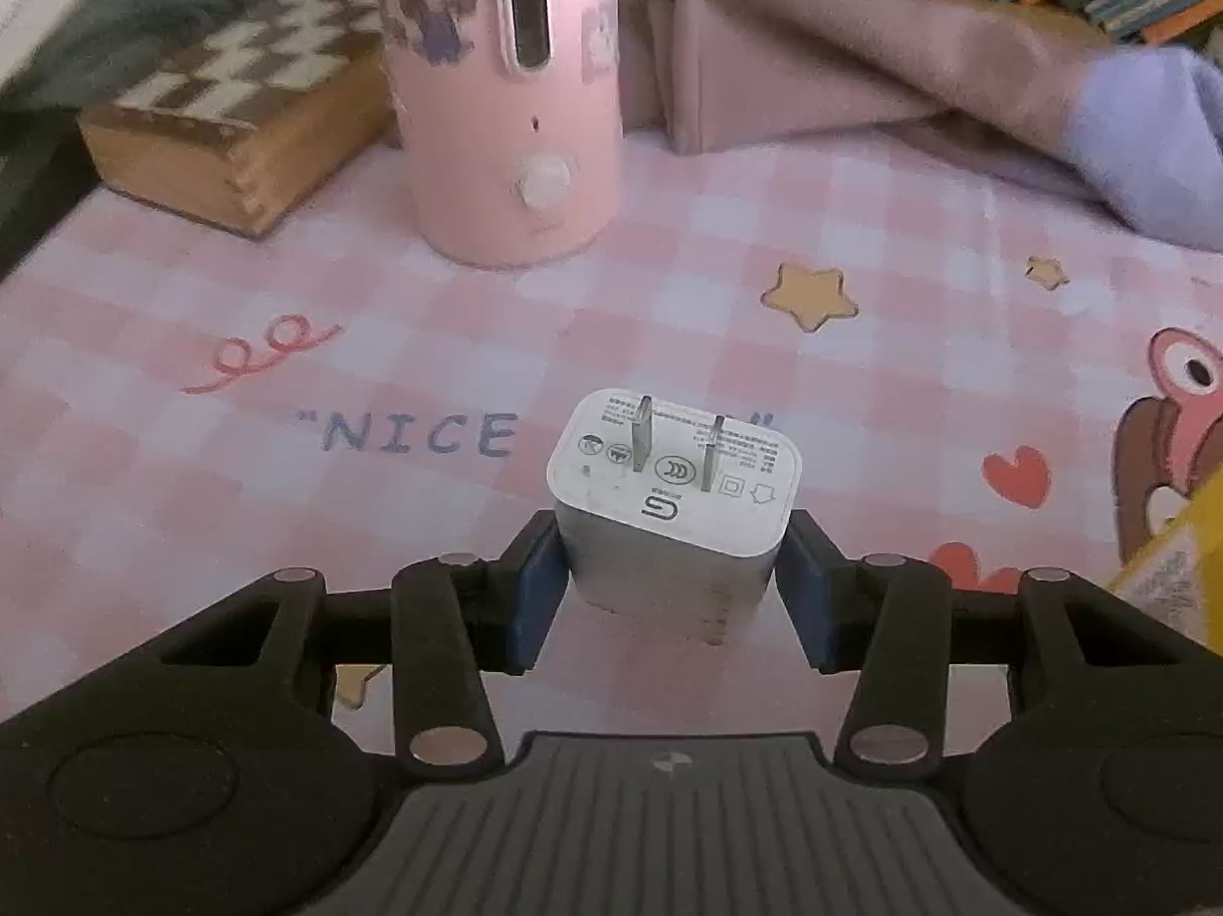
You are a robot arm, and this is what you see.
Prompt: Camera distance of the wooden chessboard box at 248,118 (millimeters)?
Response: About 274 millimeters

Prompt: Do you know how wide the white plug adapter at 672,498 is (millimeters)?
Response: About 39 millimeters

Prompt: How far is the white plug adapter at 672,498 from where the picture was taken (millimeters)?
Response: About 118 millimeters

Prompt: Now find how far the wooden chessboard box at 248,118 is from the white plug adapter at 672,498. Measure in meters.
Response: About 0.267 meters

